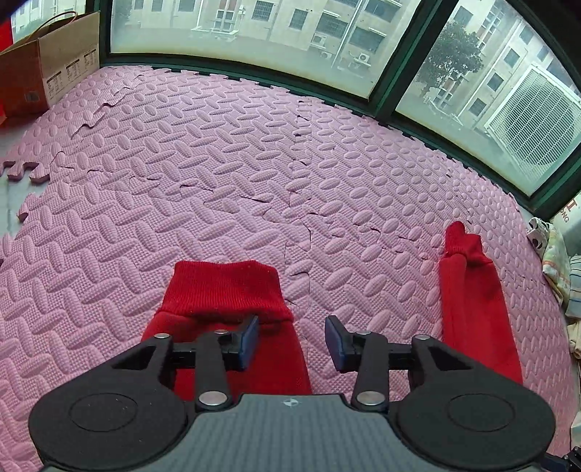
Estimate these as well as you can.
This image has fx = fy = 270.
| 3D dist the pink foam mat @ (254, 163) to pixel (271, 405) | 26 cm |
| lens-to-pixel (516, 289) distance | 32 cm |
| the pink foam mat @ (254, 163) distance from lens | 27 cm |
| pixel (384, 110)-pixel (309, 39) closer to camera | pixel (309, 39) |
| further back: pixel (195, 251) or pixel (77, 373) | pixel (195, 251) |
